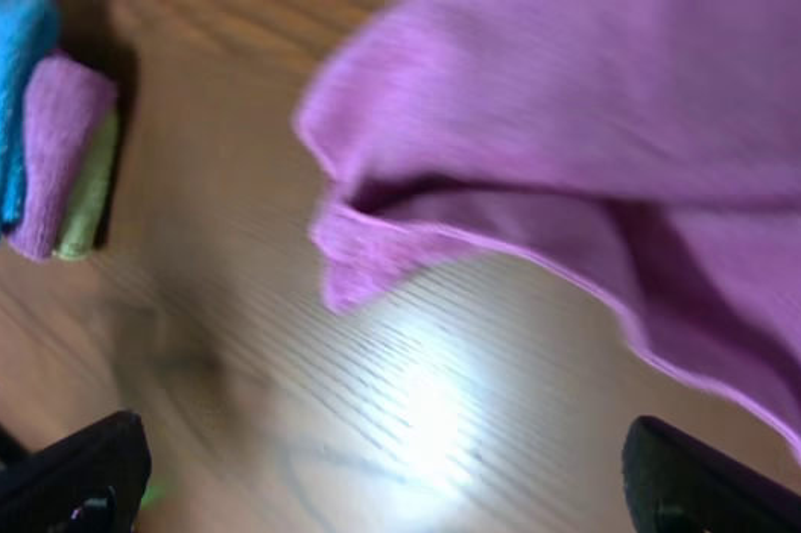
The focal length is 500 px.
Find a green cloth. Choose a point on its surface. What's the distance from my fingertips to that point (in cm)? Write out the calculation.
Where the fingertips would meet: pixel (379, 452), depth ≈ 9.5 cm
Green cloth: pixel (88, 196), depth ≈ 33.4 cm
Ahead = object depth − fingertip depth = 33.4 − 9.5 = 23.9 cm
Right of the fingertips ≈ -19.9 cm
Down from the fingertips ≈ -8.6 cm
Straight-line distance = √(ahead² + right² + down²) = √(23.9² + (-19.9)² + (-8.6)²) = 32.3 cm
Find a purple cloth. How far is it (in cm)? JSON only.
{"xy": [602, 137], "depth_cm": 17.4}
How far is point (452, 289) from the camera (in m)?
0.242
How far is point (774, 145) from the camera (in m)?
0.163
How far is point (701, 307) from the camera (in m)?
0.189
